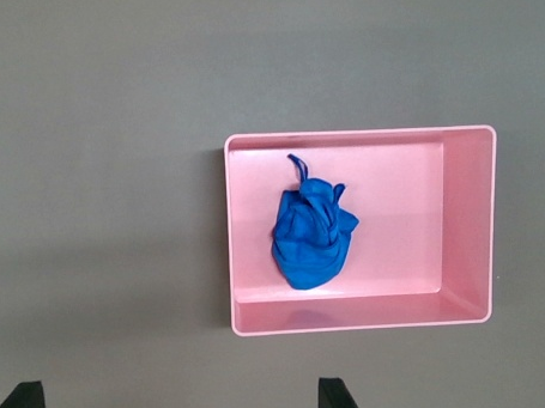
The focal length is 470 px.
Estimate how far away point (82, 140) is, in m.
0.623
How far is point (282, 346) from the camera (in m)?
0.665
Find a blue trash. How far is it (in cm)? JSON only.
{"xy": [312, 239], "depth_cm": 61.6}
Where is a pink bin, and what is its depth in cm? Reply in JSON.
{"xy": [246, 236], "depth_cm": 64.4}
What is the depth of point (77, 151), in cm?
62.5
